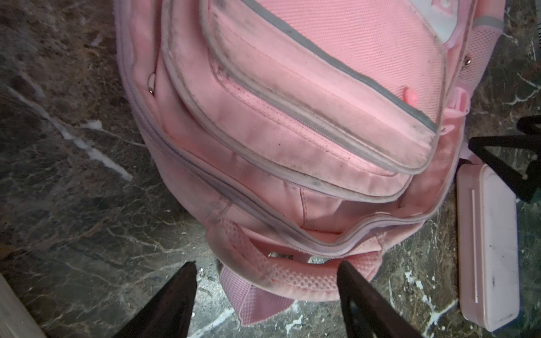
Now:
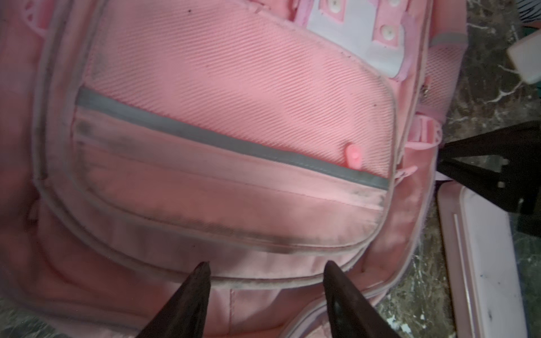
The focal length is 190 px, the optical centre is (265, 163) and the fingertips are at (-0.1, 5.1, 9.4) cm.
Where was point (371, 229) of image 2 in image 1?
[422, 162]
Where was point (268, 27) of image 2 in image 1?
out of view
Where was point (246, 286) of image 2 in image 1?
[323, 184]
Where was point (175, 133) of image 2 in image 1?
[285, 32]
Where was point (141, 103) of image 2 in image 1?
[261, 1]
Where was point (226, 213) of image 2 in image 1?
[322, 108]
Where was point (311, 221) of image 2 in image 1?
[382, 138]
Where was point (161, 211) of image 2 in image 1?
[279, 88]
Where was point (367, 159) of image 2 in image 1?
[423, 103]
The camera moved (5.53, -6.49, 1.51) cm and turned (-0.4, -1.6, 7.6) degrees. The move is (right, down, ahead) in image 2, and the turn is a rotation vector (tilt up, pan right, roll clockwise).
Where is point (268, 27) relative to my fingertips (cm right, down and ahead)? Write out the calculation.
In image 1: out of view, so can't triangulate
Depth by eye ≈ 13.4 cm
Right of the camera ≈ 0.2 cm
Down from the camera ≈ -8.9 cm
Offset = (right, down, depth) − fingertips = (0.2, -8.9, 13.4) − (-0.1, 5.1, 9.4) = (0.3, -14.0, 4.0) cm
Would closing now pinch that exact spot? no
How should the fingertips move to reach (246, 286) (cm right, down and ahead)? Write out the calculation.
In image 1: (323, 184)
Lens distortion: small
With the camera's turn undone = (323, 184) rotated by (0.4, 1.6, -7.6) degrees = (331, 175)
Disparity in y = 175 − 286 = -111 px
Pixels from centre = 175 − 163 = 12 px
Depth = (focal length × move down − pixels from centre × move ahead) / disparity = (190 × (-6.49) − 12 × 1.51) / (-111) = (-1233.1 − 18.12) / (-111) = -1251.22 / (-111) = 11.3 cm
Right of the camera ≈ -1.1 cm
Down from the camera ≈ 6.9 cm
Offset = (right, down, depth) − fingertips = (-1.1, 6.9, 11.3) − (-0.1, 5.1, 9.4) = (-1.0, 1.8, 1.9) cm
Would closing now pinch that exact spot? no
